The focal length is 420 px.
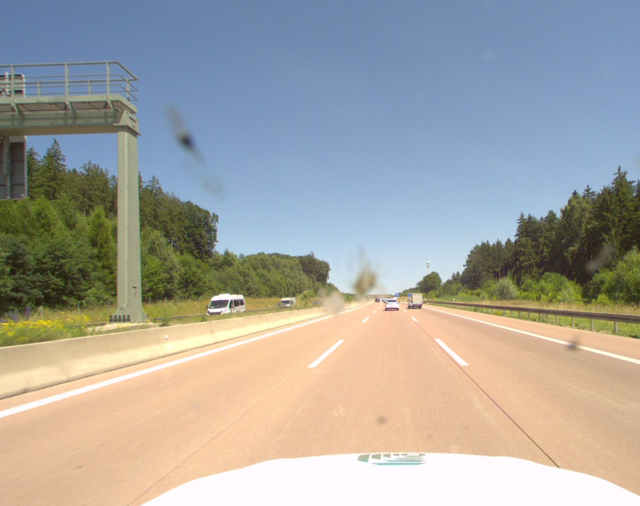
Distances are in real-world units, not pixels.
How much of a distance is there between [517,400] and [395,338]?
9.65 m

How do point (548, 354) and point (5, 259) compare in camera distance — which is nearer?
point (548, 354)

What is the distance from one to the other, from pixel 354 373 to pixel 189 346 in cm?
743

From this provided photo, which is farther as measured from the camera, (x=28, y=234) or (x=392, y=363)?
(x=28, y=234)

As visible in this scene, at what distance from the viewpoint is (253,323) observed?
20.7 metres

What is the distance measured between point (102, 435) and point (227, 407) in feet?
4.95

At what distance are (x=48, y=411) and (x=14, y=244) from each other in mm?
45377

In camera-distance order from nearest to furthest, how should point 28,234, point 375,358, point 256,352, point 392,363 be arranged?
1. point 392,363
2. point 375,358
3. point 256,352
4. point 28,234

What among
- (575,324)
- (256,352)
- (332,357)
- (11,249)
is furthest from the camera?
(11,249)

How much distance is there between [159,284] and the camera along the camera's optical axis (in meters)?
67.8

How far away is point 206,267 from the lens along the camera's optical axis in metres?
83.6

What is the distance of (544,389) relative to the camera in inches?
237

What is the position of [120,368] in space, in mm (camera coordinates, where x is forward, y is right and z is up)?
(10418, -4526, -2715)

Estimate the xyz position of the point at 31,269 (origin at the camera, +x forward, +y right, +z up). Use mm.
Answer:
(47866, -28596, -2029)

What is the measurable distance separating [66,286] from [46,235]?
7112mm

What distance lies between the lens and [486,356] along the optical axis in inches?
383

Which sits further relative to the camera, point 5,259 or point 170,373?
point 5,259

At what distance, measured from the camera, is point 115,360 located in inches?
416

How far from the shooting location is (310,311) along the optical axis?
34.6m

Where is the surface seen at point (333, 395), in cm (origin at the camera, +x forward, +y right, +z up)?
(636, 24, -219)

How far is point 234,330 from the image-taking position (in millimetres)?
18054

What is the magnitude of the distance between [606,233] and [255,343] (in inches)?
3072

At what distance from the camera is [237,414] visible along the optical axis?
18.8 feet
